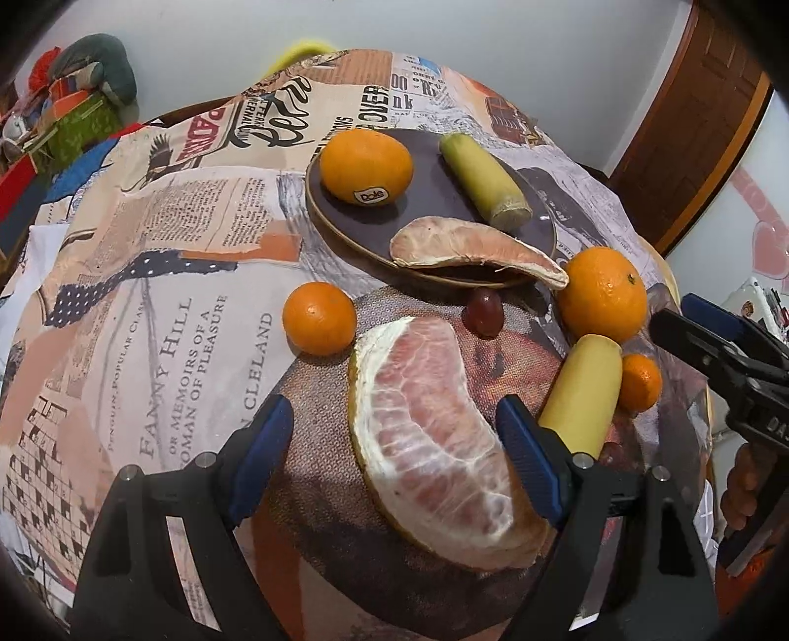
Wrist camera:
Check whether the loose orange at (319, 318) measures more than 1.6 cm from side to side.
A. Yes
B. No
A
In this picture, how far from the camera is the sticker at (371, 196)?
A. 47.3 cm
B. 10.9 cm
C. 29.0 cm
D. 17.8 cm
D
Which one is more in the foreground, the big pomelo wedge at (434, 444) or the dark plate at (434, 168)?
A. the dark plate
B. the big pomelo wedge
B
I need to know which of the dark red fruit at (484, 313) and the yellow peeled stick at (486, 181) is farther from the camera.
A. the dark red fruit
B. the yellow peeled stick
B
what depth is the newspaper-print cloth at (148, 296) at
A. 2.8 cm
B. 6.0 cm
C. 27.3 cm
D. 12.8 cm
D
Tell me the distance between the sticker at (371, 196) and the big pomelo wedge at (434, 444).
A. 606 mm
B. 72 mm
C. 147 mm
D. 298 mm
C
